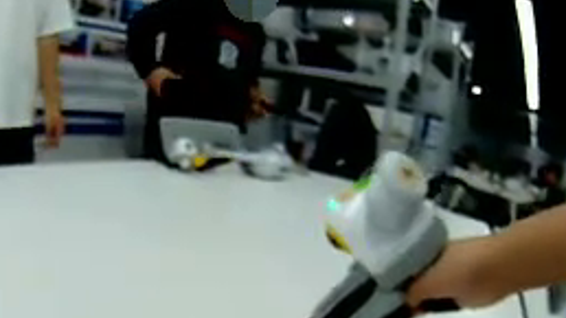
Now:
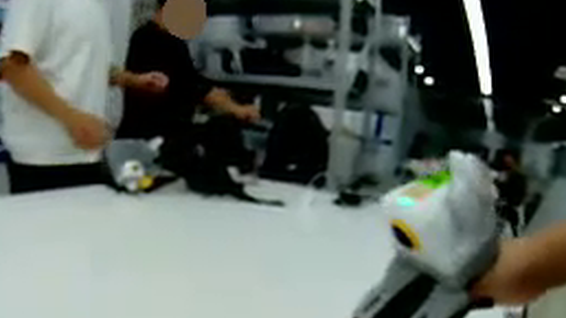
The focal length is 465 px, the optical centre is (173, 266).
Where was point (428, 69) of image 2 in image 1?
[477, 78]
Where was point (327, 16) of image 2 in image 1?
[381, 15]
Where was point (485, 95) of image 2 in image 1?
[532, 109]
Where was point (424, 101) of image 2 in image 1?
[471, 110]
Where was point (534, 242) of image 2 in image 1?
moved
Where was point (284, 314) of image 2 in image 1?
hidden
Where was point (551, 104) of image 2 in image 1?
out of view
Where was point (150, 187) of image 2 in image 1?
[203, 166]
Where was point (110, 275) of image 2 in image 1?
[168, 242]
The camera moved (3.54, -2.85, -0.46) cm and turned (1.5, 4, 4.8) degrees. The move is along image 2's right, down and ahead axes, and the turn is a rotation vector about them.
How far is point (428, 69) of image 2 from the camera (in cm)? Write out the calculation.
Same point in image 1: (477, 78)
Lens distortion: too large to triangulate
Estimated depth ≈ 397.1 cm
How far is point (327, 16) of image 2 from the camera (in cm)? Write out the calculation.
Same point in image 1: (381, 15)
Lens distortion: too large to triangulate
Estimated depth ≈ 251.2 cm
